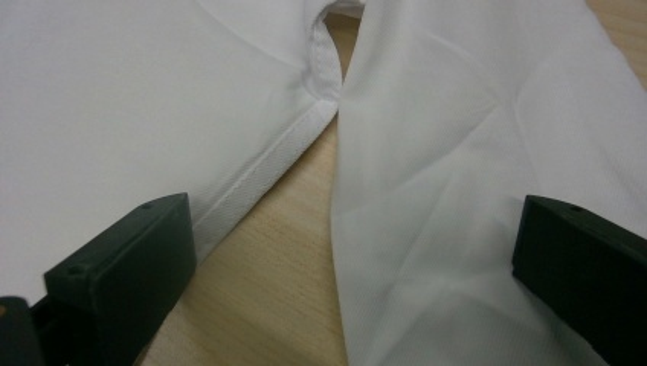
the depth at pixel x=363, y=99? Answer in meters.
roughly 0.126 meters
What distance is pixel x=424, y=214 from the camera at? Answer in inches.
roughly 4.1 inches
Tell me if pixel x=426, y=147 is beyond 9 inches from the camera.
no
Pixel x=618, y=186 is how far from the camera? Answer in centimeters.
roughly 10.7 centimeters
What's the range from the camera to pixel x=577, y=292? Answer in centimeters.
roughly 6.9 centimeters
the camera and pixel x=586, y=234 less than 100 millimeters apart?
yes
